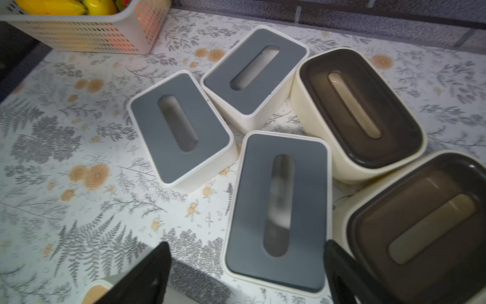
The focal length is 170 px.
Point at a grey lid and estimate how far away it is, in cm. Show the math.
Pixel: (176, 162)
Opposite edges: (146, 145), (208, 104)
Apparent size = √((208 − 146)² + (145 − 104)²) = 74 px
Real size ≈ 11.4 cm
Distance from the camera = focal length × real size / apparent size = 170 × 11.4 / 74 = 26.2 cm
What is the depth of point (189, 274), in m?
0.249
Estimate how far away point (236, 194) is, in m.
0.229
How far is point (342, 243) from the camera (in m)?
0.191
